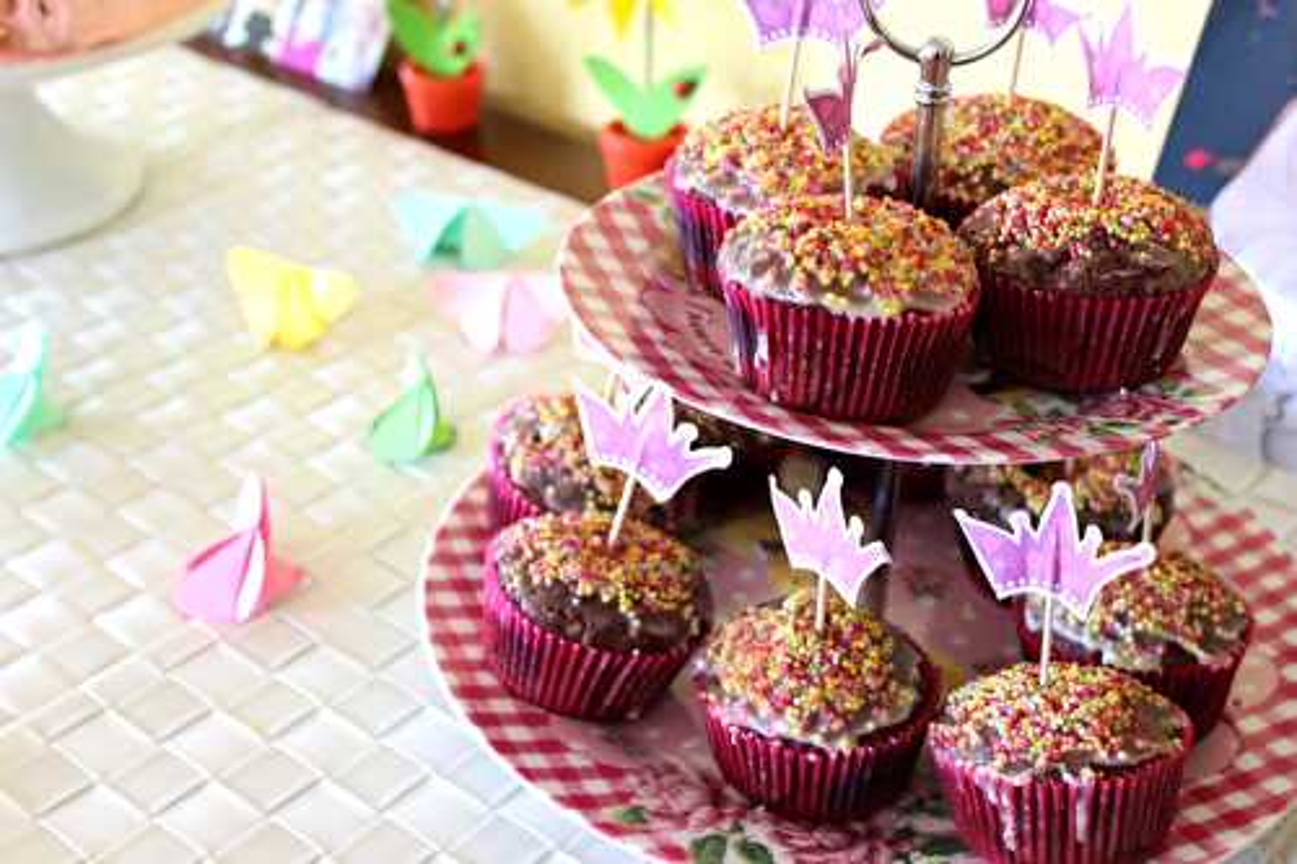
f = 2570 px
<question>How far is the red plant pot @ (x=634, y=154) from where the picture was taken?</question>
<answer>Approx. 1123mm</answer>
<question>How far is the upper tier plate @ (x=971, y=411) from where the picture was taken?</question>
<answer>Approx. 746mm</answer>
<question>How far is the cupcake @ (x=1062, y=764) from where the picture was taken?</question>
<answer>Approx. 704mm</answer>
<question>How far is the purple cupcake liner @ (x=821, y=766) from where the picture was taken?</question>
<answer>Approx. 731mm</answer>
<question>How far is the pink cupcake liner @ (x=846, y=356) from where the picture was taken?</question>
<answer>Approx. 713mm</answer>
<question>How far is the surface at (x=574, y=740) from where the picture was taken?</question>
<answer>Approx. 780mm</answer>
